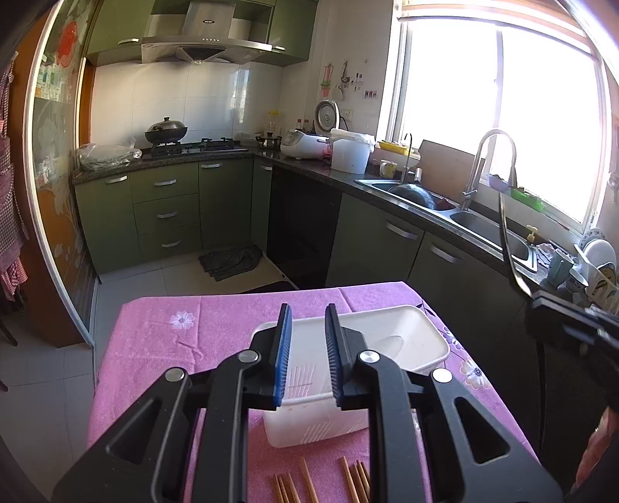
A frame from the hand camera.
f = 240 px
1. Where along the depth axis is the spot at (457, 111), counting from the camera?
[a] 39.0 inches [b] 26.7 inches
a
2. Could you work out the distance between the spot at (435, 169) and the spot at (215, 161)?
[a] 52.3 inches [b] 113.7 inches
a
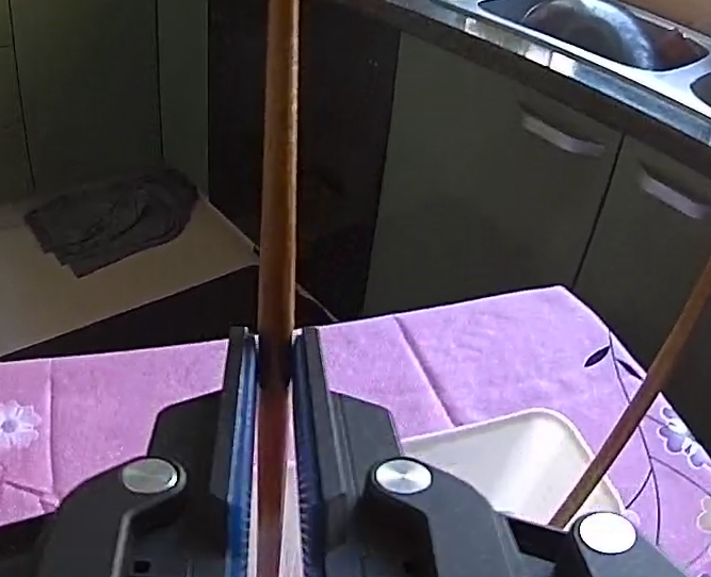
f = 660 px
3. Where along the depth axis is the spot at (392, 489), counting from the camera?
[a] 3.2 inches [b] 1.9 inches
a
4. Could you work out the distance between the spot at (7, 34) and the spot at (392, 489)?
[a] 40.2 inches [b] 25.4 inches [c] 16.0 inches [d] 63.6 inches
d
